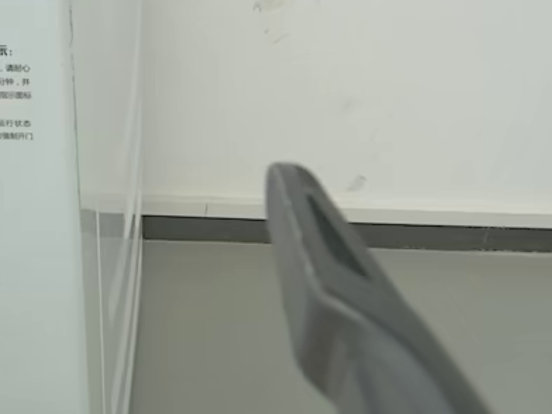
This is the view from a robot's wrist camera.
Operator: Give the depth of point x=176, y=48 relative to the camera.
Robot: The depth is 915 millimeters.
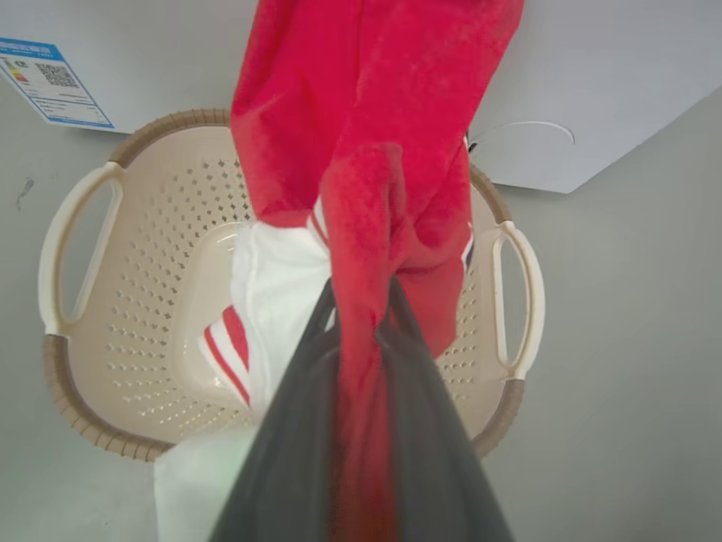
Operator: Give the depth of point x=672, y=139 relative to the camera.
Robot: The depth is 549 millimeters.
